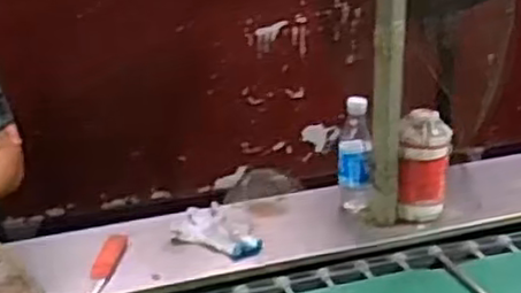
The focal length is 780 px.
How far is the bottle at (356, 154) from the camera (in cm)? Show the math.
Edge pixels: (354, 95), (354, 213)
True span ~ 21.4 cm
Apparent span = 213 - 95 = 118 px
Depth = focal length * true span / apparent span = 780 * 21.4 / 118 = 141.5 cm
